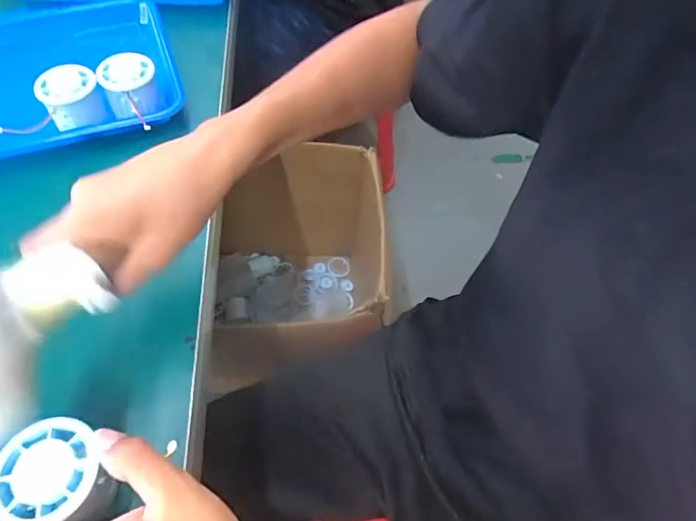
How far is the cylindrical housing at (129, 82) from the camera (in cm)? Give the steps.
Edge pixels: (112, 55), (142, 120)
Physical span ≈ 7.5 cm
Span in pixels = √((142 − 112)² + (120 − 55)²) = 72 px
Focal length ≈ 490 px
Depth = focal length × physical span ÷ span in pixels = 490 × 7.5 ÷ 72 = 51.0 cm
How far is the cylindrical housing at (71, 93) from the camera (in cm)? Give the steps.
Edge pixels: (58, 65), (84, 128)
Physical span ≈ 7.0 cm
Span in pixels = √((84 − 58)² + (128 − 65)²) = 68 px
Depth = focal length × physical span ÷ span in pixels = 490 × 7.0 ÷ 68 = 50.4 cm
